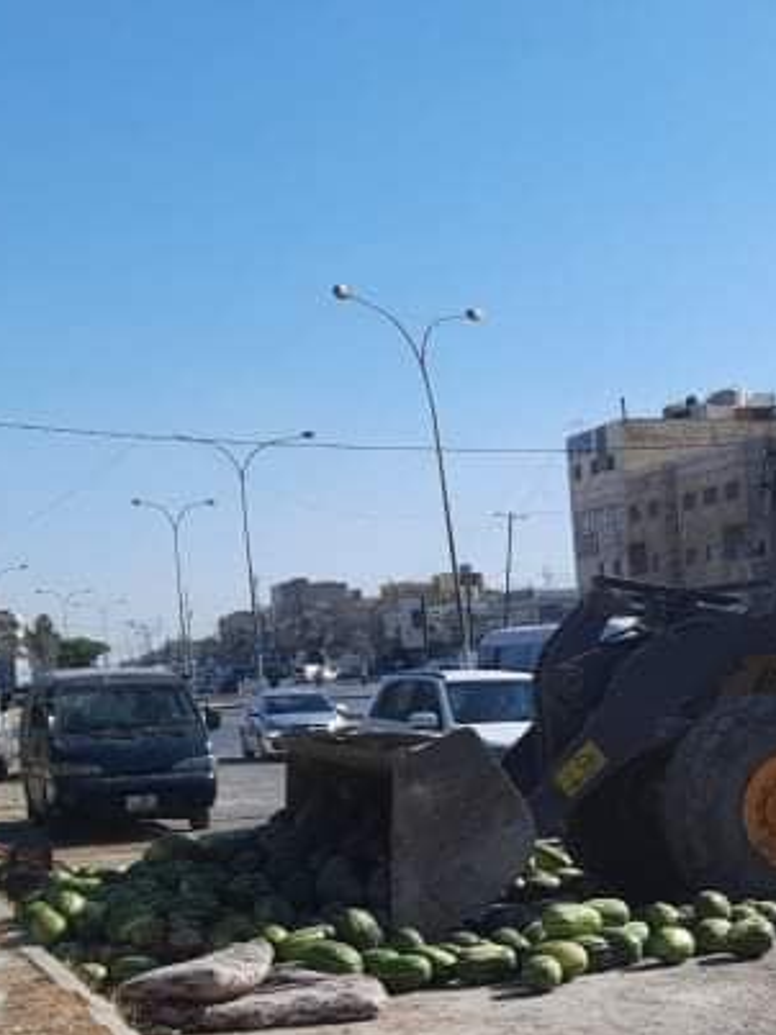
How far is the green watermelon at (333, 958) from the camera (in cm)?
812.5
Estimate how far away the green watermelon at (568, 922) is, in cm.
860.2
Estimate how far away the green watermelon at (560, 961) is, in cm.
817.2
